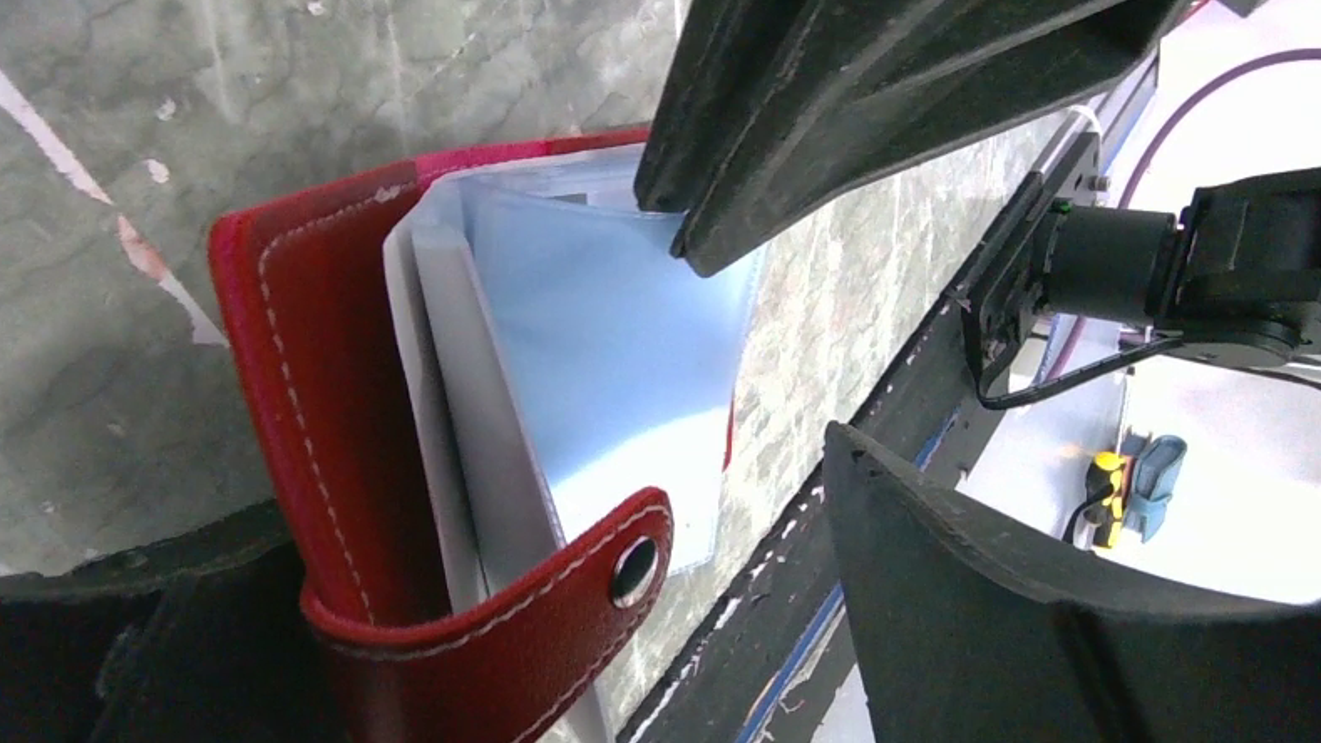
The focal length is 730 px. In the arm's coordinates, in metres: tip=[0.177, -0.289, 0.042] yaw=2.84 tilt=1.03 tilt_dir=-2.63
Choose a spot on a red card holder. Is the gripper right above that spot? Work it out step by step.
Red card holder: pixel (471, 678)
Where the gripper would land: (540, 402)
Gap right in the picture: about -0.069 m
Gap up in the picture: about 0.002 m
Picture right, in the arm's axes = (cos(yaw), sin(yaw)) = (cos(2.84), sin(2.84)) = (-0.955, 0.297)
Picture up, in the arm's axes = (-sin(yaw), cos(yaw)) = (-0.297, -0.955)
Move = gap right * picture right + gap up * picture up = -0.069 * (-0.955, 0.297) + 0.002 * (-0.297, -0.955) = (0.065, -0.022) m
New position = tip + move = (0.177, -0.289) + (0.065, -0.022) = (0.242, -0.311) m
Distance to move = sqrt(0.065^2 + (-0.022)^2) = 0.069 m
Lined up (within 0.02 m)? 0.069 >= 0.02, so no
